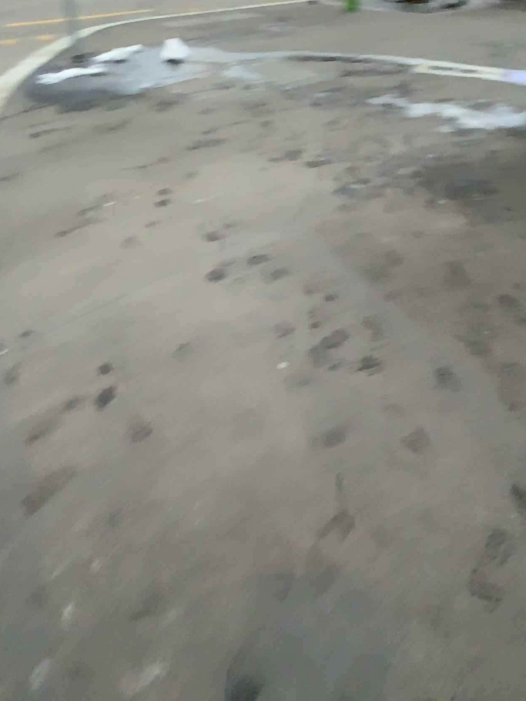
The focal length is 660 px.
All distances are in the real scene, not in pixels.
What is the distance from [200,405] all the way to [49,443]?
0.46 meters

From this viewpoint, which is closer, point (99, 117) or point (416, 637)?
point (416, 637)

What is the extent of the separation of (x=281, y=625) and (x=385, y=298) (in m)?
1.48

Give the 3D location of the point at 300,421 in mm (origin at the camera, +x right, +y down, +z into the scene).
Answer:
(115, 217, 2034)

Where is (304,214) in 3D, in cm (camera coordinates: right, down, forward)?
(21, -69, 334)

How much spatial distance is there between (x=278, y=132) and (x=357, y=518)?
3.41 metres

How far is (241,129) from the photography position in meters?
4.59

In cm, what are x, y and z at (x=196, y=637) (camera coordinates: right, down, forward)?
(-14, 62, 145)

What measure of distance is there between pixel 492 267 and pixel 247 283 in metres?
1.06

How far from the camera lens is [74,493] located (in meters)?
1.80

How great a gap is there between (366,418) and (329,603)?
66 centimetres

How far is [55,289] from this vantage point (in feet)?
8.94

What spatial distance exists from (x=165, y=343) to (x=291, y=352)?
17.9 inches

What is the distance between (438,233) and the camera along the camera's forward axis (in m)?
3.14

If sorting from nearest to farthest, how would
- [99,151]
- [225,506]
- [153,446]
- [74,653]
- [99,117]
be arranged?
[74,653] → [225,506] → [153,446] → [99,151] → [99,117]

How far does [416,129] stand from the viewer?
15.0ft

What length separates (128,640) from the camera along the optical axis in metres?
1.45

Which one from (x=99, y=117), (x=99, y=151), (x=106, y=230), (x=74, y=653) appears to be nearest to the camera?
(x=74, y=653)

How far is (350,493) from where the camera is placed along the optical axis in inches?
70.4

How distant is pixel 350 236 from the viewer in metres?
3.12

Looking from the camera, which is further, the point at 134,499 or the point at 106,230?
the point at 106,230

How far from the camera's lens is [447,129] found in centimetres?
457

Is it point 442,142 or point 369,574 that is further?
point 442,142
